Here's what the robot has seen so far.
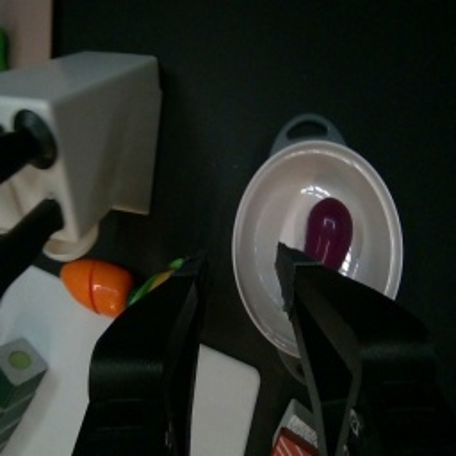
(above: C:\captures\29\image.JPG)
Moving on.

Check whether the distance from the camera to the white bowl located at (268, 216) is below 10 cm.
no

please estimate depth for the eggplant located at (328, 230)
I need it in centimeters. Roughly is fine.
21

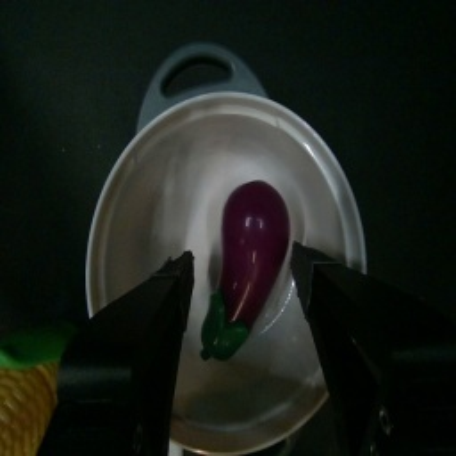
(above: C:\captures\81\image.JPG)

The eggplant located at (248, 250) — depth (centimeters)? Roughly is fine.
13

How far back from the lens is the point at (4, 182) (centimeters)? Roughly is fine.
15

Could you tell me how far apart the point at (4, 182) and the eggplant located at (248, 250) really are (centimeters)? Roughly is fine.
13

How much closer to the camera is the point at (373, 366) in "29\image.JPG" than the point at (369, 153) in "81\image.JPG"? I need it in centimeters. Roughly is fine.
8

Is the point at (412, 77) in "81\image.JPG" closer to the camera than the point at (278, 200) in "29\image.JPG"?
yes

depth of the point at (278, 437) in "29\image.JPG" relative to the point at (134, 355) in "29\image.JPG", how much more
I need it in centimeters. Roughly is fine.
14

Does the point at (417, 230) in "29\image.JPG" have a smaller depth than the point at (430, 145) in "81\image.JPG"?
no

